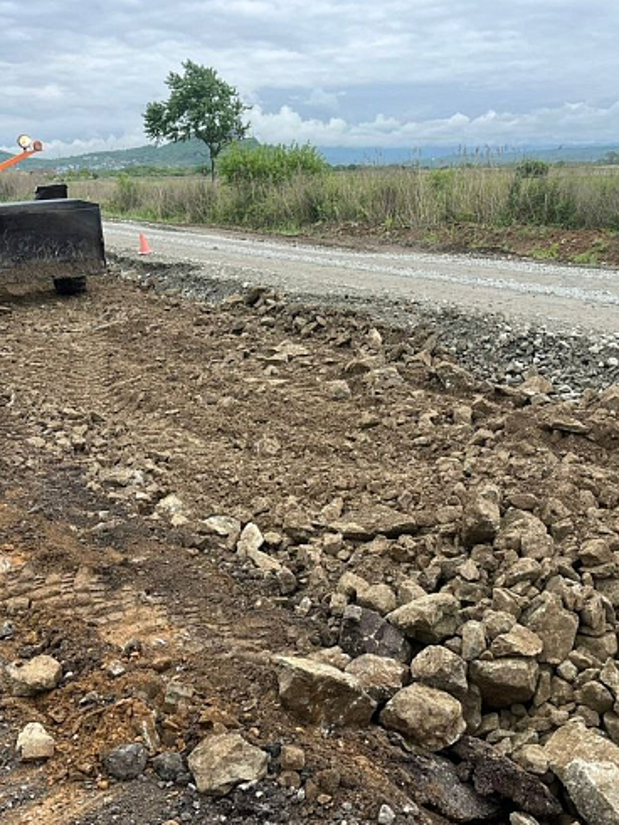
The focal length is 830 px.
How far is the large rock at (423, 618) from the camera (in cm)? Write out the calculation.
Opposite edges: (385, 617), (460, 617)
Real size ≈ 29.2 cm
Size in pixels = 460 − 385 = 75 px
Distance = focal length × real size ÷ size in pixels = 830 × 29.2 ÷ 75 = 323.1 cm
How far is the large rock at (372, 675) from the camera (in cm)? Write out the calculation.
Opposite edges: (355, 657), (394, 695)
Real size ≈ 18.9 cm
Size in pixels = √((394 − 355)² + (695 − 657)²) = 54 px
Distance = focal length × real size ÷ size in pixels = 830 × 18.9 ÷ 54 = 290.5 cm
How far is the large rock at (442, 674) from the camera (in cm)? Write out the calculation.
Opposite edges: (409, 664), (468, 686)
Real size ≈ 22.3 cm
Size in pixels = √((468 − 409)² + (686 − 664)²) = 63 px
Distance = focal length × real size ÷ size in pixels = 830 × 22.3 ÷ 63 = 293.8 cm
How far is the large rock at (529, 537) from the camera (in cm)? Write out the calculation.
Opposite edges: (500, 531), (554, 549)
Real size ≈ 25.6 cm
Size in pixels = √((554 − 500)² + (549 − 531)²) = 57 px
Distance = focal length × real size ÷ size in pixels = 830 × 25.6 ÷ 57 = 372.8 cm
